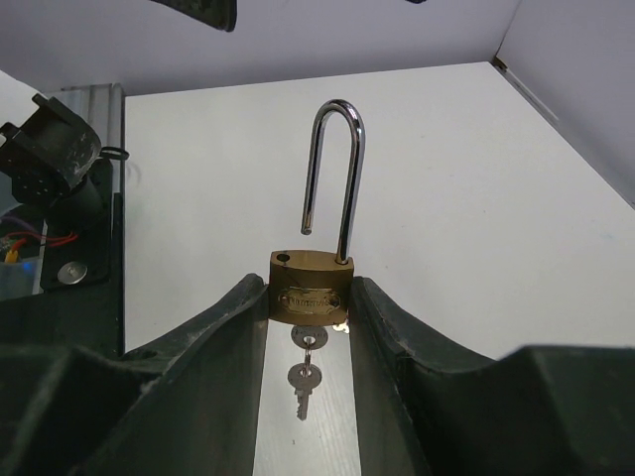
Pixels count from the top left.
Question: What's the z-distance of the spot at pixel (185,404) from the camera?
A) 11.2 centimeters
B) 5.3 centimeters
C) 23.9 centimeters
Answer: B)

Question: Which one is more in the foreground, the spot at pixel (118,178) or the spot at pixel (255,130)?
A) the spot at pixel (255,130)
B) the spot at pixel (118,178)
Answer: B)

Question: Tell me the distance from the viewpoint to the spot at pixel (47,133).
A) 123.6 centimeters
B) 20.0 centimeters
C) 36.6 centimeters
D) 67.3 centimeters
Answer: C)

